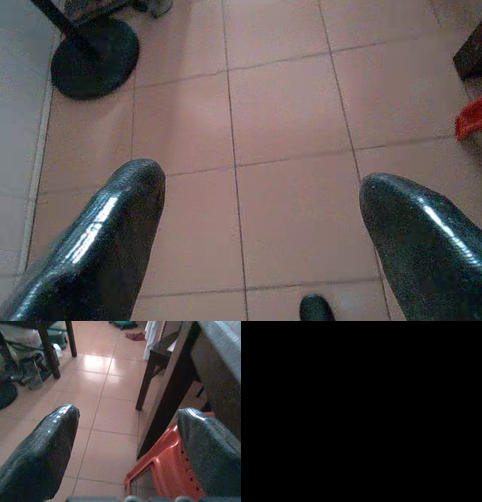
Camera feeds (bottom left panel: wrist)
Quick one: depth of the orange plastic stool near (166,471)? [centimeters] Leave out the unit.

34.5

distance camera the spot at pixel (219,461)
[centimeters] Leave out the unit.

6.4

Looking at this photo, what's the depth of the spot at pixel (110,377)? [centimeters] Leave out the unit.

127.4

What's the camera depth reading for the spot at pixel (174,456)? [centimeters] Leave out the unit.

34.0

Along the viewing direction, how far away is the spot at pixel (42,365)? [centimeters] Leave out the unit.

116.7

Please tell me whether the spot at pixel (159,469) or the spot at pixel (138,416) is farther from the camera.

spot at pixel (138,416)

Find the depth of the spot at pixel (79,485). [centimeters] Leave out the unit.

73.3

